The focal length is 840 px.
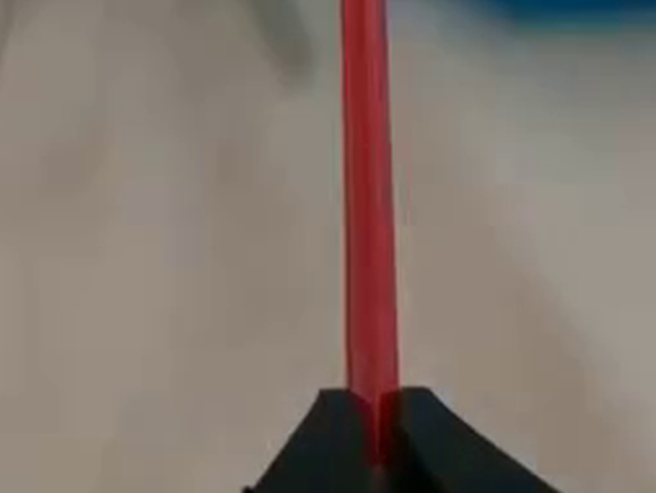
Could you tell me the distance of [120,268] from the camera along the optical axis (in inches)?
10.95

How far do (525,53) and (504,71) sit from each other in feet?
0.078

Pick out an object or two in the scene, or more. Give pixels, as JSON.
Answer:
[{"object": "long red pencil", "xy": [364, 120]}]

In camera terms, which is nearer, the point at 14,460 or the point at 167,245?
the point at 14,460

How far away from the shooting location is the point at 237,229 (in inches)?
11.66

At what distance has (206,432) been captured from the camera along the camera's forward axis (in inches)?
8.69

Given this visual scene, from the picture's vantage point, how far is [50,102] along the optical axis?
14.84 inches

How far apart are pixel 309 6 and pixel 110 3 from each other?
11.3cm

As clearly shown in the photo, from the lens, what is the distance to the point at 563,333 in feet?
0.829

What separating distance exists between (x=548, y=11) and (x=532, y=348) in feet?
0.783

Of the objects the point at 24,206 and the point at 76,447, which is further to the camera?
the point at 24,206

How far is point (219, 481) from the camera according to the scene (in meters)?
0.208

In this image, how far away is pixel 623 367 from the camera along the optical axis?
0.792 ft

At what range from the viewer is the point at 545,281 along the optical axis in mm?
273

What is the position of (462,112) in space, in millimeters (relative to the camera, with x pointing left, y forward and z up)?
(-57, 365, 57)

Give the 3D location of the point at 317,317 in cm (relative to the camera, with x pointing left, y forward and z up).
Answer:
(0.4, 25.8, -2.2)

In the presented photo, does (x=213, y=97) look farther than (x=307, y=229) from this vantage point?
Yes

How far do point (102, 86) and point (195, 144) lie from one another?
75mm
